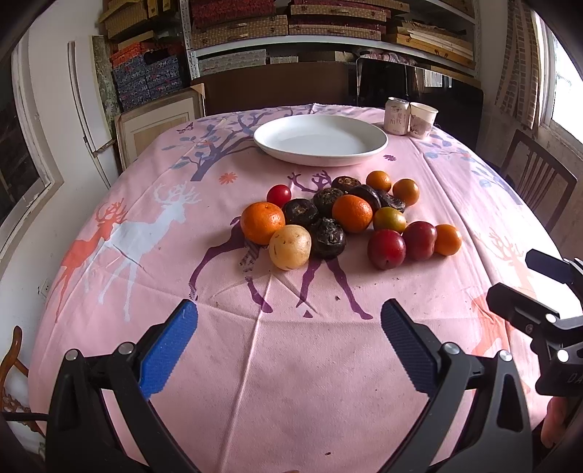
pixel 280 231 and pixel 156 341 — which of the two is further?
pixel 280 231

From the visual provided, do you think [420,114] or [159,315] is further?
[420,114]

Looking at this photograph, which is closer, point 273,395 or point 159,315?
point 273,395

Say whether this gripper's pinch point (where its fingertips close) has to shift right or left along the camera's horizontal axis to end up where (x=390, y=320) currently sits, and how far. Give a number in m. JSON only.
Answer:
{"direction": "right", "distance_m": 0.051}

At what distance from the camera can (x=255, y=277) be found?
21.4 centimetres

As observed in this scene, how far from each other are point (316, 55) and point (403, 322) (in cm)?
145.0

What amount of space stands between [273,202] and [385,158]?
250 millimetres

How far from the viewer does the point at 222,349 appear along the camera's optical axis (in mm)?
161

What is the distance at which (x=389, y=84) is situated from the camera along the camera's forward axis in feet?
6.46

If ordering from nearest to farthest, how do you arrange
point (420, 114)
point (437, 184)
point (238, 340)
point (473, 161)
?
point (238, 340)
point (437, 184)
point (473, 161)
point (420, 114)

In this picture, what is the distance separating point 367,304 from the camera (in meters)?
0.18

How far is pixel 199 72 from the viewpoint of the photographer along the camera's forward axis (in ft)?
3.16

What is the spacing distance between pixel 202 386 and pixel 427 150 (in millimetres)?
550

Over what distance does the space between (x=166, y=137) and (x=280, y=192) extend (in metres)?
0.52

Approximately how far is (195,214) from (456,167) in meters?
0.48

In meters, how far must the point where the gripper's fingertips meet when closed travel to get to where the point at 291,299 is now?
0.07

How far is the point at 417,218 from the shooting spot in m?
0.26

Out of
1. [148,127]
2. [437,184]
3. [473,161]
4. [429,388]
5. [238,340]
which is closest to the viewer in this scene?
[429,388]

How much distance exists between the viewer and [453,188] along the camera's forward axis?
0.30m

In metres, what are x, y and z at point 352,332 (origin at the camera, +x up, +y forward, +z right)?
(-0.074, 0.164, 0.051)

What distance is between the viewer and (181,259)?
0.23 metres

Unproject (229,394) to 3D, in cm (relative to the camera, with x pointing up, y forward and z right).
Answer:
(-11.5, 13.3, -4.4)

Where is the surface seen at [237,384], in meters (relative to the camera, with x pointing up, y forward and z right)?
(-0.109, 0.139, -0.039)

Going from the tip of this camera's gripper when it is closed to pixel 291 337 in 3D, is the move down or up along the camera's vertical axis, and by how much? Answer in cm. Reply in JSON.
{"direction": "down", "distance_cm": 4.4}

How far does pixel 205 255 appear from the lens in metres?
0.24

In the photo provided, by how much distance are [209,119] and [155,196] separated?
1.373 feet

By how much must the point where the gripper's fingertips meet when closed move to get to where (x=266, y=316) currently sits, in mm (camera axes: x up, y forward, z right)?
(-31, 51, -19)
